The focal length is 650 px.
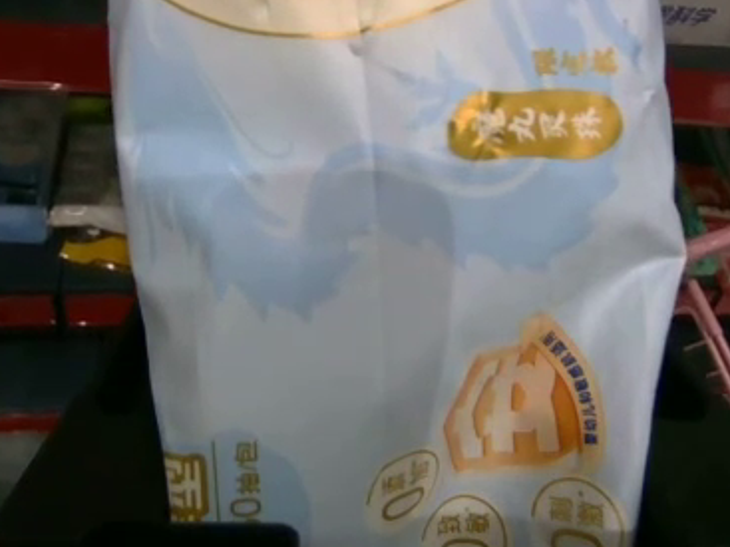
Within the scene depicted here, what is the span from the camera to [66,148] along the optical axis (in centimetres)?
76.4

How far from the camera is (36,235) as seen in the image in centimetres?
71.6

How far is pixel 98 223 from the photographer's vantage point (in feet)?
2.327

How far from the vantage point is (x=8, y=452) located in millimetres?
1054

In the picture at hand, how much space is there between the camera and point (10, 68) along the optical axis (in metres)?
0.370

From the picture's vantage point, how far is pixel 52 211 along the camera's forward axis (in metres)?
0.715

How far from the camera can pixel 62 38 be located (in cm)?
36.6

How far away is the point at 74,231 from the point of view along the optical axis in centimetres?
73.2

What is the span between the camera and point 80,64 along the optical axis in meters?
0.378
